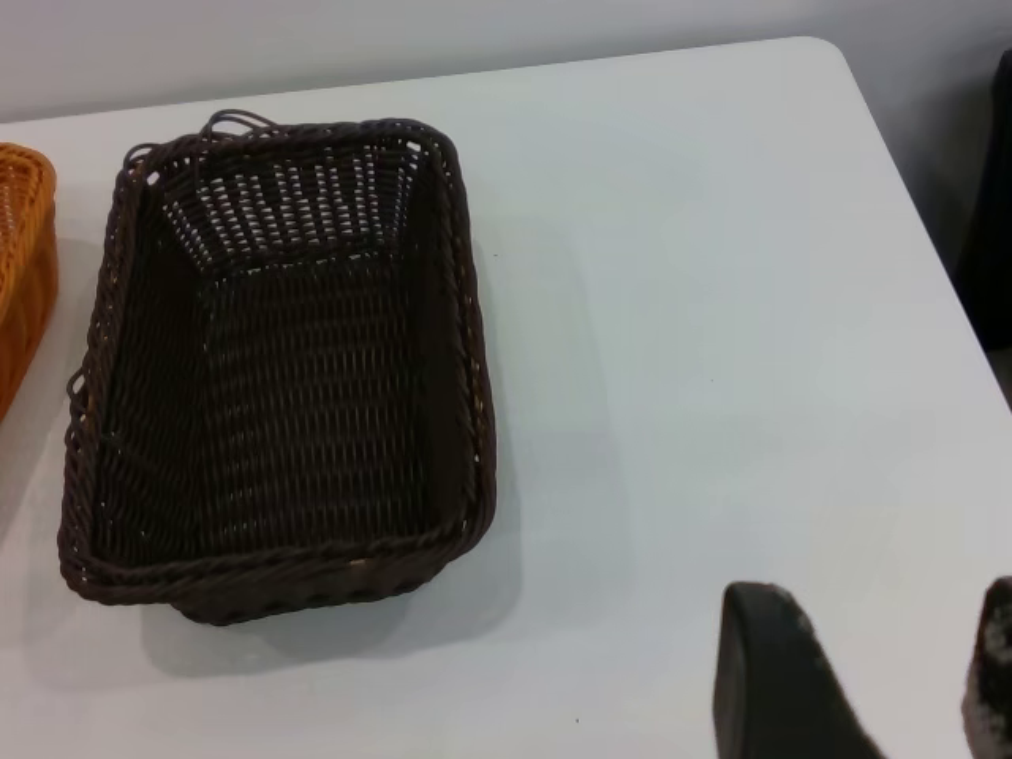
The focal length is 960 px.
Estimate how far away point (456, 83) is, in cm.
72.4
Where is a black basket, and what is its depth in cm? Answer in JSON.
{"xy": [275, 362], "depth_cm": 58.5}
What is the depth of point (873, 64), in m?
0.80
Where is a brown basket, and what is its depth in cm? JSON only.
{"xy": [24, 269], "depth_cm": 56.3}
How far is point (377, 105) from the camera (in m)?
0.71
